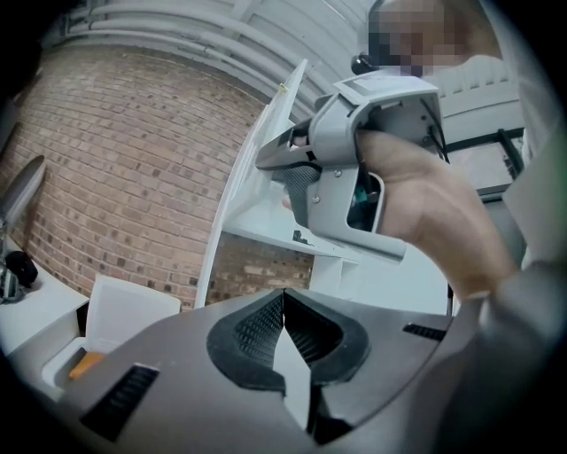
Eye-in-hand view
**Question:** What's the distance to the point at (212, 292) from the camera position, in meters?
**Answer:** Maybe 0.614 m.

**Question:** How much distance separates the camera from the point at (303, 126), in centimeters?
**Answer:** Estimated at 12.1 cm.

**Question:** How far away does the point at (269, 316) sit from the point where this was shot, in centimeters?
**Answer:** About 6.6 cm.

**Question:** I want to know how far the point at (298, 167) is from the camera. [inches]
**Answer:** It's roughly 5.4 in from the lens.

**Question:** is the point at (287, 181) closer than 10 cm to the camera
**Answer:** no

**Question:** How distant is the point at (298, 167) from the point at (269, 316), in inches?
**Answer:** About 5.4 in, straight-line.

